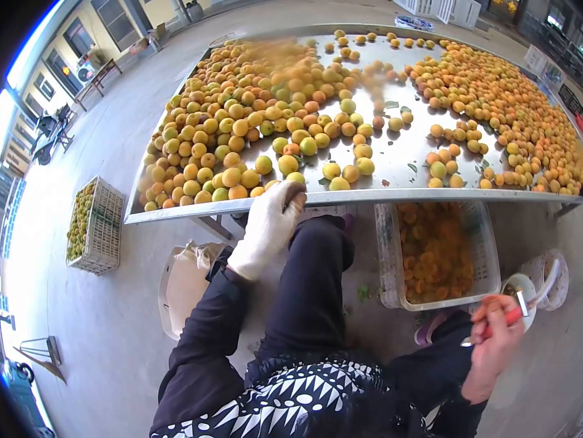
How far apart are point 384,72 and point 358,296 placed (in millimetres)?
848

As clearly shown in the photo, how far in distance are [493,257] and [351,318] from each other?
54.1 centimetres

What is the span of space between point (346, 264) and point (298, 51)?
84.6 centimetres

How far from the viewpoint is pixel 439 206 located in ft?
2.231

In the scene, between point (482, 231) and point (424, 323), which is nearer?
point (482, 231)

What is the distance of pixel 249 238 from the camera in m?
0.322

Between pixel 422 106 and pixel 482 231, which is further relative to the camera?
pixel 422 106

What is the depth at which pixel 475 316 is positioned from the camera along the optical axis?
0.203 m

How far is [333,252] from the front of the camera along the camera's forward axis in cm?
41.6

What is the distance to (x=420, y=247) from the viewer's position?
639 mm

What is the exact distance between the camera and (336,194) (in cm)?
43.5

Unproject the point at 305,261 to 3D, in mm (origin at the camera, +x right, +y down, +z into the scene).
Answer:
(25, 78, 406)

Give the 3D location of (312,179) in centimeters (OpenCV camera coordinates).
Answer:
(5.0, -9.4, 52.6)

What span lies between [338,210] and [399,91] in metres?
0.531

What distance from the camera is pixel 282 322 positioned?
1.371 feet

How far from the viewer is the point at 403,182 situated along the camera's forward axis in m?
0.480

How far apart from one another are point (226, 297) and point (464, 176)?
0.616 m

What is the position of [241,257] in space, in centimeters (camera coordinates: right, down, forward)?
(-7.1, 5.3, 30.7)

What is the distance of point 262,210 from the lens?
0.313m

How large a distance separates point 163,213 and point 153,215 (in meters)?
0.037
